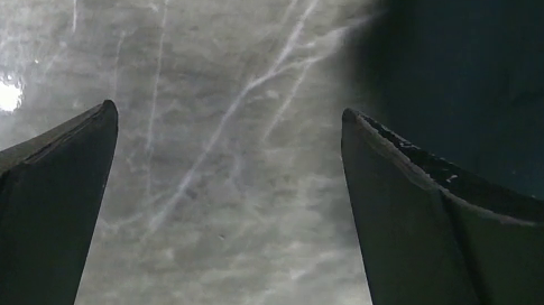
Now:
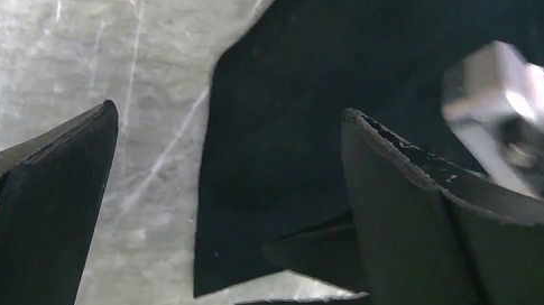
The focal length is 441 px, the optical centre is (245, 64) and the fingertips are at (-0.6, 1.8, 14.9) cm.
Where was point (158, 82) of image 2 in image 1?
[184, 94]
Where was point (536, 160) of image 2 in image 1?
out of view
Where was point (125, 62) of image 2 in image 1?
[148, 74]
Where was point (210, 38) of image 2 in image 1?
[240, 45]
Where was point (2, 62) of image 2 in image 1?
[16, 78]
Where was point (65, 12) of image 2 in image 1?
[82, 23]
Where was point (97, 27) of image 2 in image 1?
[116, 37]
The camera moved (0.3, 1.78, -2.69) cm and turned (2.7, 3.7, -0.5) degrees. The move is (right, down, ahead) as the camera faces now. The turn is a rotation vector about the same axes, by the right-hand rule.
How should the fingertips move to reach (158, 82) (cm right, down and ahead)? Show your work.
In image 1: (184, 94)
Lens distortion: small
With the camera's turn undone = (184, 94) rotated by (-2.7, -3.7, 0.5) degrees = (154, 115)
Parallax in y = 115 − 82 = 33 px
Pixels from centre = 115 − 64 = 51 px
Depth = (focal length × move down − pixels from centre × move ahead) / parallax = (441 × 1.78 − 51 × (-2.69)) / 33 = (784.98 − (-137.19)) / 33 = 922.17 / 33 = 27.9 cm
Right of the camera = (x − centre x) × depth / focal length = (158 − 245) × 27.9 / 441 = -5.5 cm
Down from the camera = (y − centre y) × depth / focal length = (82 − 64) × 27.9 / 441 = 1.1 cm
From the fingertips = (right, down, depth) − fingertips = (-5.5, 1.1, 27.9) − (-0.6, 1.8, 14.9) = (-4.9, -0.7, 13.0) cm
Between the fingers? no
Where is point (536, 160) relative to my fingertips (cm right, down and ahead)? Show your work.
In image 1: out of view, so can't triangulate
Depth by eye ≈ 13.2 cm
Right of the camera ≈ 8.9 cm
Down from the camera ≈ 2.9 cm
From the fingertips = (right, down, depth) − fingertips = (8.9, 2.9, 13.2) − (-0.6, 1.8, 14.9) = (9.5, 1.1, -1.7) cm
Between the fingers? no
